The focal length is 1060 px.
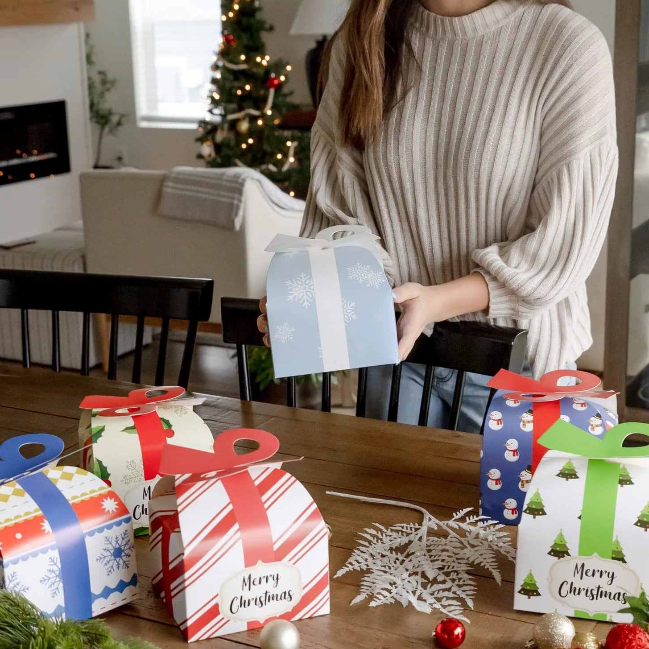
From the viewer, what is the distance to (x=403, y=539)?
1.13 m

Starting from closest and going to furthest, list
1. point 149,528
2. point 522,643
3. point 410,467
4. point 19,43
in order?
point 522,643, point 149,528, point 410,467, point 19,43

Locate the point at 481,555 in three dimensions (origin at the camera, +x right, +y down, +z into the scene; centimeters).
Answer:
(16, 24, 109)

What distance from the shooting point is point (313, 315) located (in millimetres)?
1213

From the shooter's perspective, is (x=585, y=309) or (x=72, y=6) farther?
(x=72, y=6)

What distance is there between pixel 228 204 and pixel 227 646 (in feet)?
9.95

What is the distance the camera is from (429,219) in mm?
1656

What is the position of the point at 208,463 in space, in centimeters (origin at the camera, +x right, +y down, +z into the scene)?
(-11, 13, 99)

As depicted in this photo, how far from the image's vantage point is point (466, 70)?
5.31 ft

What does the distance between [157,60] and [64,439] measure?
7.26 metres

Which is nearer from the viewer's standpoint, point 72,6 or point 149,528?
point 149,528

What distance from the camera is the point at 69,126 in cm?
749

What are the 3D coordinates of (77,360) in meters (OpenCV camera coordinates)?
(-1.04, 0.15, 4.49)

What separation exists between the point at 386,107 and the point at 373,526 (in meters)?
0.75

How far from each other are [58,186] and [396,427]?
6.36 metres

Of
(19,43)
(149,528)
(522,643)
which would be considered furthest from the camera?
(19,43)

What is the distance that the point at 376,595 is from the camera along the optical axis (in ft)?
3.36

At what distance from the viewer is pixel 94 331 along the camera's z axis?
4456mm

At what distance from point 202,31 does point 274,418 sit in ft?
23.2

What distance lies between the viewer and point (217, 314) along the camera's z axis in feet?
13.7

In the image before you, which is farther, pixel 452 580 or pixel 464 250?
pixel 464 250

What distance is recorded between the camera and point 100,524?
0.96m

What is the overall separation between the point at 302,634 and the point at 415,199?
0.86 m
